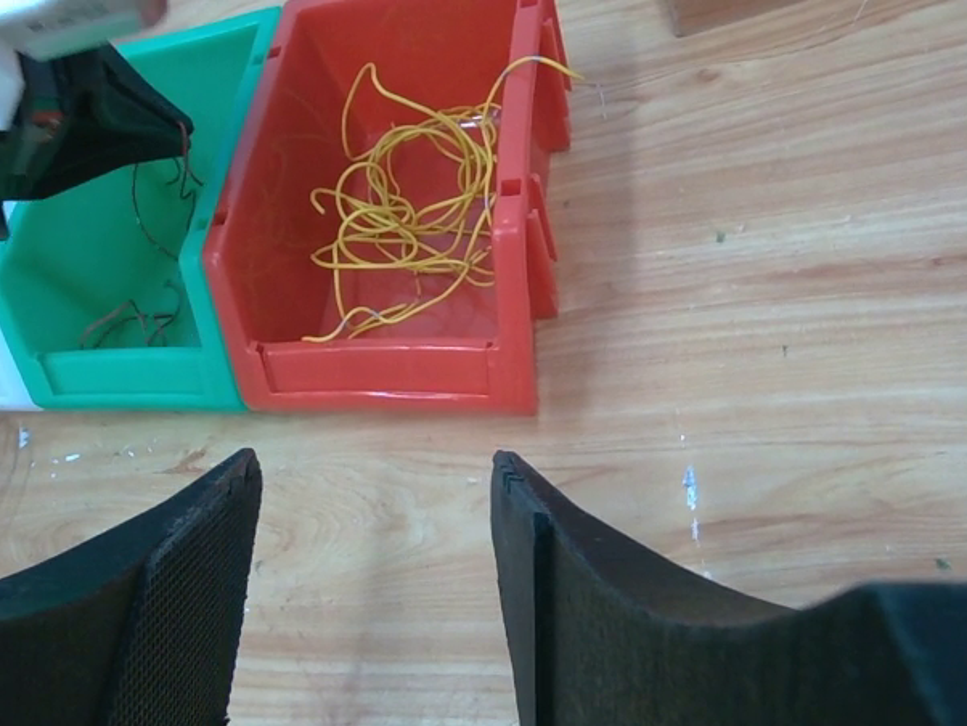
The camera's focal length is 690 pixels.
Question: Would the green plastic bin at (77, 264) sit on the right once the photo is rotated through 180 degrees?
Answer: yes

Question: Swinging the camera right or left would put the green plastic bin at (77, 264) closer to the centre of view. Which is it?
Answer: left

